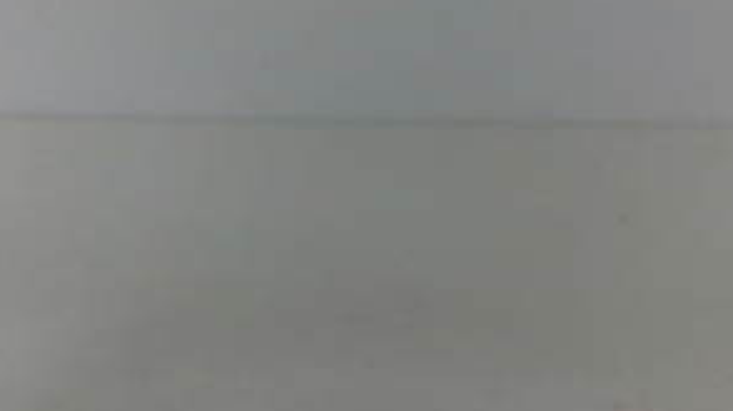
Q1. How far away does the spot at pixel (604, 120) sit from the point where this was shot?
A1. 658 mm

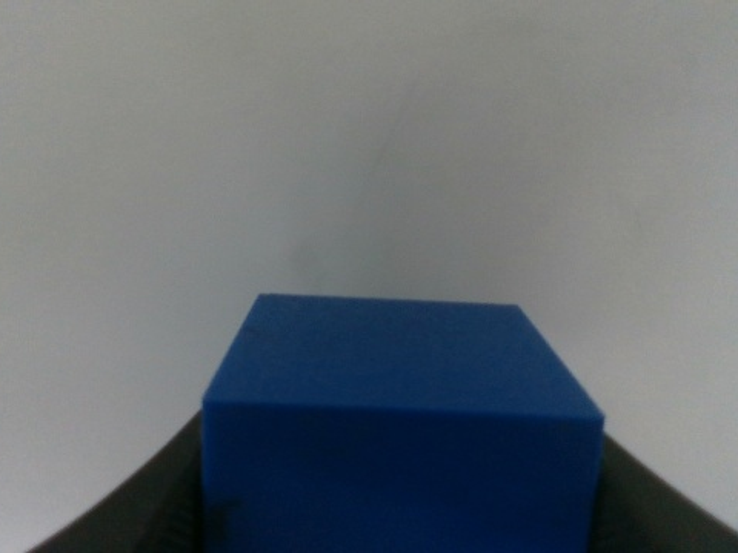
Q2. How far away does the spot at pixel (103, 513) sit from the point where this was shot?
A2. 82 mm

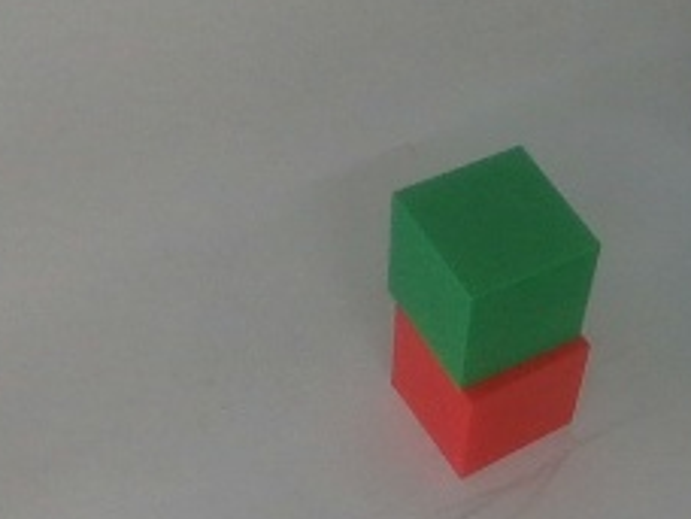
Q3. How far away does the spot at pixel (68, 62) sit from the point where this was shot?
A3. 677 mm

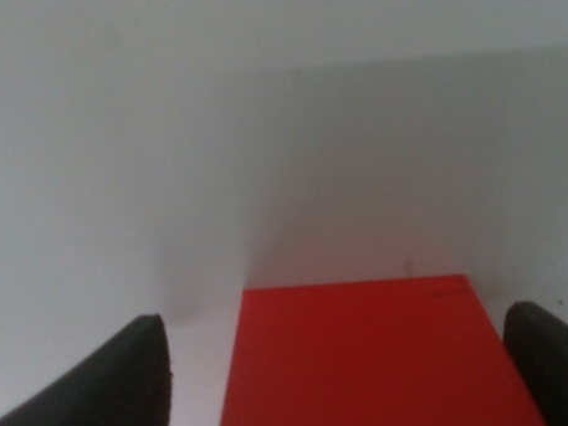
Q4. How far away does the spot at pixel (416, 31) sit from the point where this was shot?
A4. 104 mm

